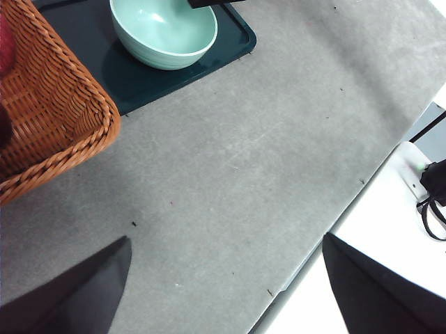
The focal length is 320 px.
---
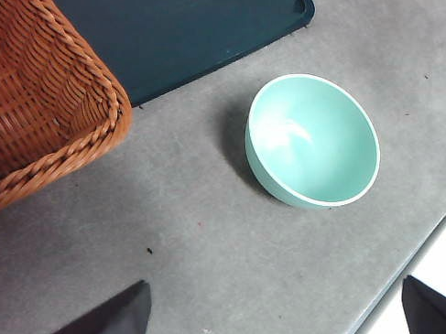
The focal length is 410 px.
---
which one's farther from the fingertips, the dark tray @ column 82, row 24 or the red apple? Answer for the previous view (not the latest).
dark tray
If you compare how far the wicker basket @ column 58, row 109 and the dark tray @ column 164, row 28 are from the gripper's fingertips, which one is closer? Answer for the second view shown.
wicker basket
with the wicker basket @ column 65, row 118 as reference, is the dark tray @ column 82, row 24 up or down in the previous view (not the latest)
up
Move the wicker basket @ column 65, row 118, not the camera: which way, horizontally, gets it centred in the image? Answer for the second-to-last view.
right
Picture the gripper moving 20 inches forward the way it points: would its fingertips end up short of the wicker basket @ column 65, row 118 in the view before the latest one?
No
